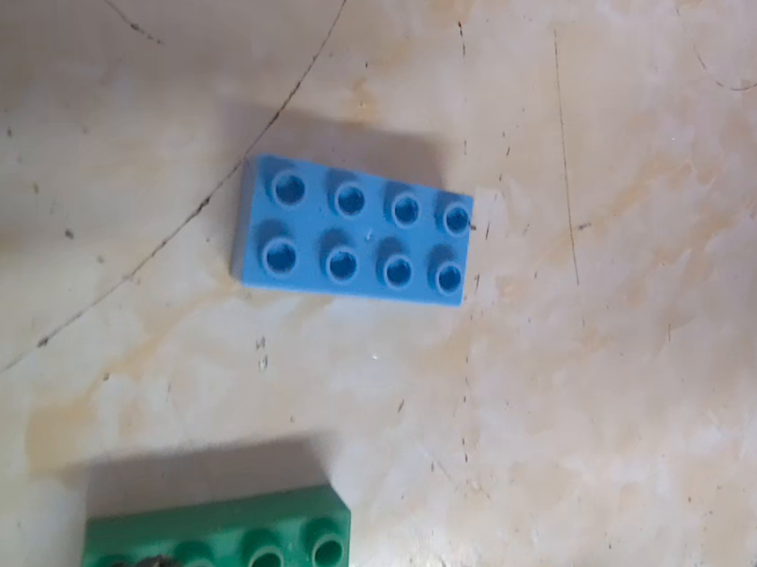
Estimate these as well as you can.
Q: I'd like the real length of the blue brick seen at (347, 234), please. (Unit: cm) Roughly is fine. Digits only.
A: 6
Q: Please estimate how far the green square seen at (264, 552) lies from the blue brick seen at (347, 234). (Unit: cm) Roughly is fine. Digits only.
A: 8
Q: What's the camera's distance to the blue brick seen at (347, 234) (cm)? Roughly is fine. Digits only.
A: 16
